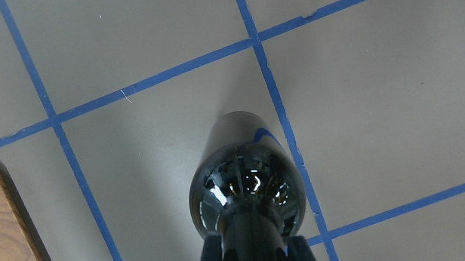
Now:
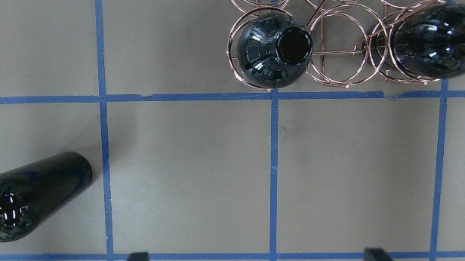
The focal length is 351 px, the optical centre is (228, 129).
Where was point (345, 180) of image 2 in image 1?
out of view
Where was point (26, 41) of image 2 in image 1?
[137, 2]
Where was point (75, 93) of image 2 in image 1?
[218, 45]
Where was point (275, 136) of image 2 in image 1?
out of view
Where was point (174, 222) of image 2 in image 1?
[393, 164]
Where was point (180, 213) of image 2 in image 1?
[397, 151]
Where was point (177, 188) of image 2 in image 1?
[385, 120]
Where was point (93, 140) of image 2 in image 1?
[258, 98]
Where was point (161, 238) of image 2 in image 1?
[382, 191]
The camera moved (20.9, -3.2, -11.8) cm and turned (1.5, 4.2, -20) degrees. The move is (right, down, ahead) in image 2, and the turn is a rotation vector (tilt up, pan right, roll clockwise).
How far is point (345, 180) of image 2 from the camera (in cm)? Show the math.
In image 1: out of view, so can't triangulate
Depth by eye ~ 50.8 cm
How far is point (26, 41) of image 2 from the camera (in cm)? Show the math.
In image 1: (137, 2)
Lens distortion: small
With the camera's turn undone = (137, 2) rotated by (-1.5, -4.2, 20) degrees = (159, -18)
Disparity in x = 159 - 26 = 133 px
Pixels from centre = 159 - 228 = -69 px
Depth = (focal length * move right - pixels from centre * move ahead) / disparity = (351 * 20.9 - (-69) * (-11.8)) / 133 = (7335.9 - 814.2) / 133 = 6521.7 / 133 = 49.0 cm
